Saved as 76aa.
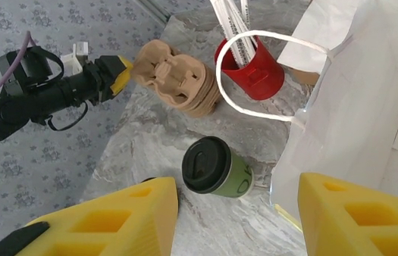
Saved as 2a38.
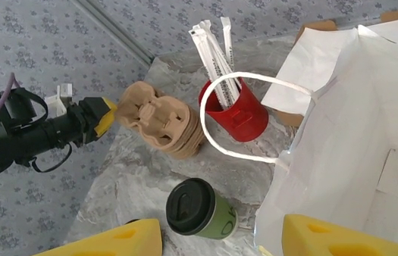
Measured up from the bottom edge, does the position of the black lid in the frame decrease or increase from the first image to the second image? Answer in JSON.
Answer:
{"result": "decrease"}
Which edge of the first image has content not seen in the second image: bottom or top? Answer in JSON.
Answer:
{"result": "bottom"}
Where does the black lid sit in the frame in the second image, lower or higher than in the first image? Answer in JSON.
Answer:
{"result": "lower"}
